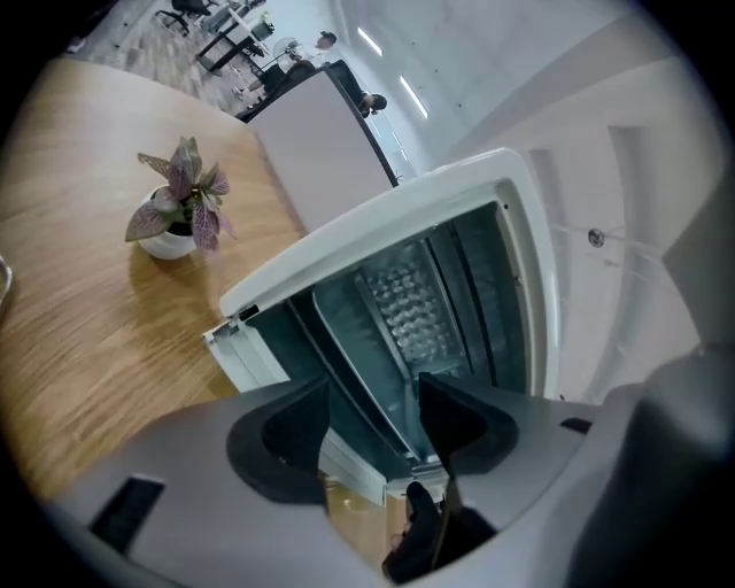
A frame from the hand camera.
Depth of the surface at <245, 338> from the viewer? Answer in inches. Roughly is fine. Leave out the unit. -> 5
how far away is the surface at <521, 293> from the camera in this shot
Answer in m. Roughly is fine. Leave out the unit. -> 0.10
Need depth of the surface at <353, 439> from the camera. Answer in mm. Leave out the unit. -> 187
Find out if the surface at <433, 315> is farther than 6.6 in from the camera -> yes
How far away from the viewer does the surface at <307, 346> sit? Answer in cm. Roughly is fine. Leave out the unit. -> 20
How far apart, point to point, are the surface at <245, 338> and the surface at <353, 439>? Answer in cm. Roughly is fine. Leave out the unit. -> 19
